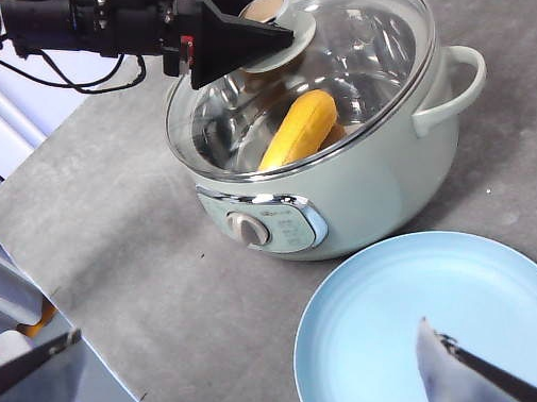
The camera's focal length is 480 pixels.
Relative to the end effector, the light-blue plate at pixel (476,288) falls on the right.
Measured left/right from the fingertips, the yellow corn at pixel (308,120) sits 51 mm right.
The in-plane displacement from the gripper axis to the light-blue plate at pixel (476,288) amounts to 172 mm right and 91 mm down.
